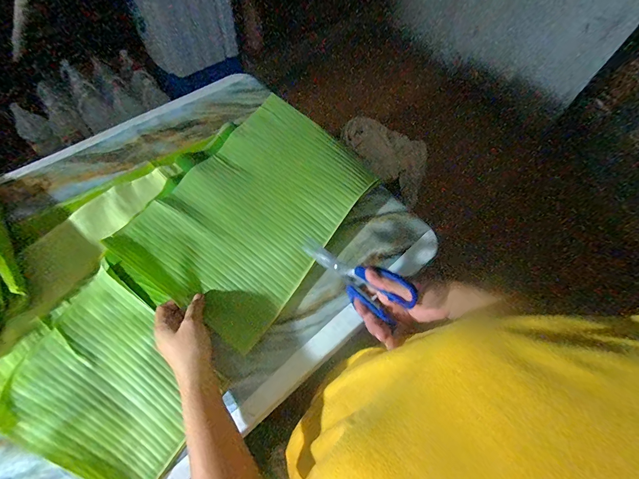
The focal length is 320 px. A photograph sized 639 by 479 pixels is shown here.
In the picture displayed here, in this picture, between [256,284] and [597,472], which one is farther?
[256,284]

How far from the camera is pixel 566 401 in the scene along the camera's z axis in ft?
0.631

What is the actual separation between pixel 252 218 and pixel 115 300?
234 millimetres

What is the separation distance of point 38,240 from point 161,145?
0.832ft

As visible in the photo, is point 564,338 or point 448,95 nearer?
point 564,338

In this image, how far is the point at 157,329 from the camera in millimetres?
408

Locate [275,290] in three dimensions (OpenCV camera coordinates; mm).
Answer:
(-65, 75, 478)

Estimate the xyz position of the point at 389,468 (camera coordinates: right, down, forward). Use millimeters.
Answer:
(46, 151, 212)

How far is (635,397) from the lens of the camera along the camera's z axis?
0.588ft

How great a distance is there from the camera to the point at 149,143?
61.7cm

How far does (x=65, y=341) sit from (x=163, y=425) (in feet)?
0.601

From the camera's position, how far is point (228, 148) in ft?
1.972

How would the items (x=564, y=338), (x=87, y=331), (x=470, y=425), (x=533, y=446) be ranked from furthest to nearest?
(x=87, y=331)
(x=564, y=338)
(x=470, y=425)
(x=533, y=446)

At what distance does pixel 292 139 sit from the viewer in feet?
1.970

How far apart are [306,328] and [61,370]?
1.063 ft

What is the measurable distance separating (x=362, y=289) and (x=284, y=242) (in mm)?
148

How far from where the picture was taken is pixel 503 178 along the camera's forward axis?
1.551 feet

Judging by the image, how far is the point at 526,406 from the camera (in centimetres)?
20.2

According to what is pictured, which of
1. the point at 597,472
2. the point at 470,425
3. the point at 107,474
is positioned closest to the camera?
the point at 597,472

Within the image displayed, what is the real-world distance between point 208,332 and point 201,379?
0.061m

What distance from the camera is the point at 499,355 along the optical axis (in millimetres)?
241

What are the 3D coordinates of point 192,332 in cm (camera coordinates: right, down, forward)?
(-15.7, 11.6, 40.0)
